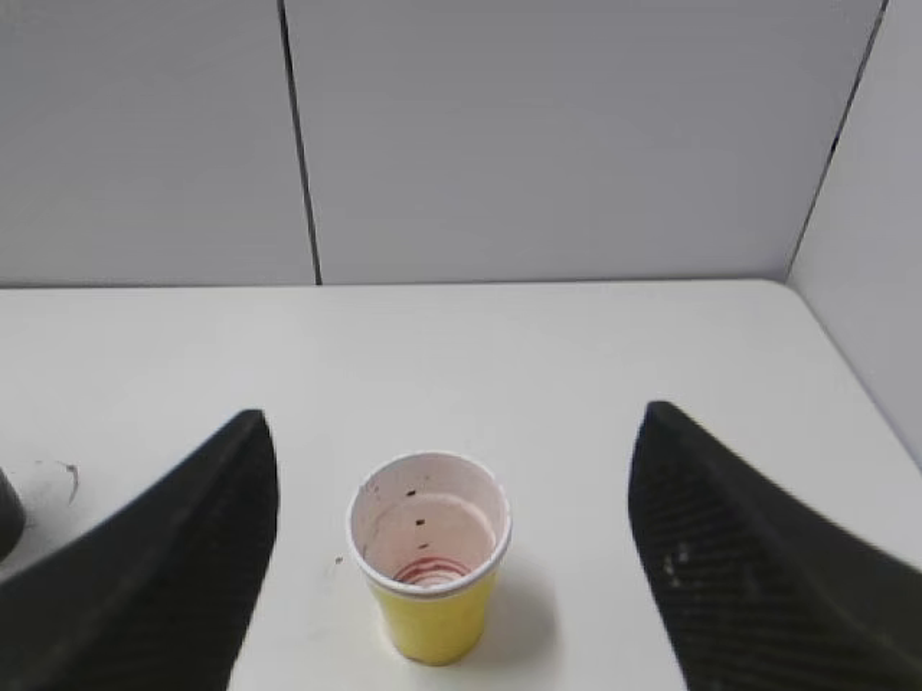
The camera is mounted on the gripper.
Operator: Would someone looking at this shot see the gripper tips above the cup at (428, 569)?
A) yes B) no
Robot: A)
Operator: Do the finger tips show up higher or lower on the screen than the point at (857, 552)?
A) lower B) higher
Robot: B)
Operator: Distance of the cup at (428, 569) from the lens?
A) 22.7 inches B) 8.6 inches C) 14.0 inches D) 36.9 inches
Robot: C)
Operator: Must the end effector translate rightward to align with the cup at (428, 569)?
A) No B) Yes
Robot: A)
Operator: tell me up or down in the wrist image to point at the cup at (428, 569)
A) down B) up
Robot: A)
